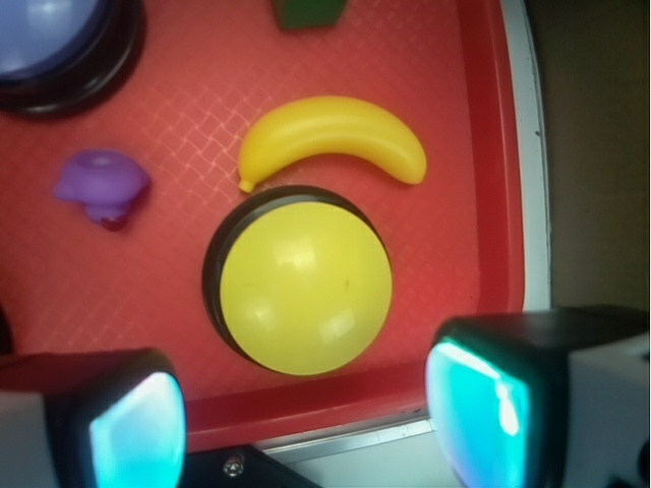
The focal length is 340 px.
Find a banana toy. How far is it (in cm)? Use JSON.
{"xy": [306, 127], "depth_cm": 13.8}
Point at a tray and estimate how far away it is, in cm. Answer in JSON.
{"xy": [84, 287], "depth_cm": 14.6}
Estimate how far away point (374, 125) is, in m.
0.143
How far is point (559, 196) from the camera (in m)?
0.195
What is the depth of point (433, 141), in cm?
17.7
